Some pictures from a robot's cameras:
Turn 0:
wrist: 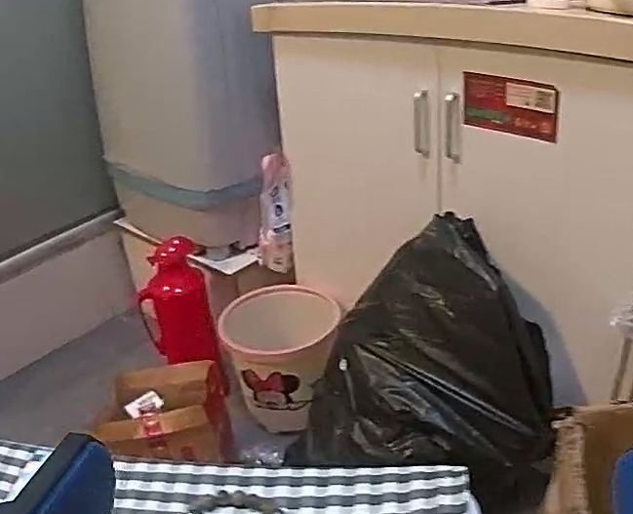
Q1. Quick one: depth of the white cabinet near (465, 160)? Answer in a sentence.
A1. It's about 87.2cm away.

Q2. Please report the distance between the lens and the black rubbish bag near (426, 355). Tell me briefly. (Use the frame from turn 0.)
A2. Maybe 87.5cm.

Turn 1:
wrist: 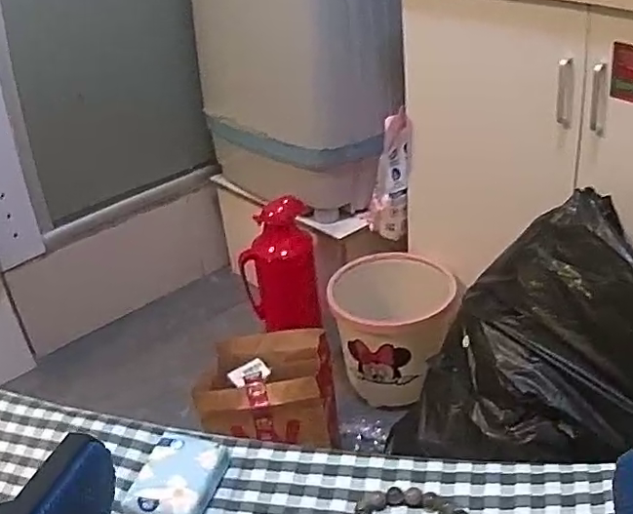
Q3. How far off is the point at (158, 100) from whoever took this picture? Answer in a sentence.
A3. It's about 138.5cm away.

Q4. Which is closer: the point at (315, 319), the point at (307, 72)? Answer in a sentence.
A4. That's the point at (307, 72).

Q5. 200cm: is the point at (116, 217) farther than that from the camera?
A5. No

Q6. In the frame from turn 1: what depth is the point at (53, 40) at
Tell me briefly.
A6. Depth: 117.3cm.

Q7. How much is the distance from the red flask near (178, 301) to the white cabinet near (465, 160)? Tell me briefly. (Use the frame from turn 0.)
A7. Around 63.1cm, point to point.

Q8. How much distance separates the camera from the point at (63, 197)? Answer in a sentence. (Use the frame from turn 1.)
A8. The point at (63, 197) sits about 132.7cm away.

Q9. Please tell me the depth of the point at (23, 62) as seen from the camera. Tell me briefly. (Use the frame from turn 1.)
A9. About 115.0cm from the camera.

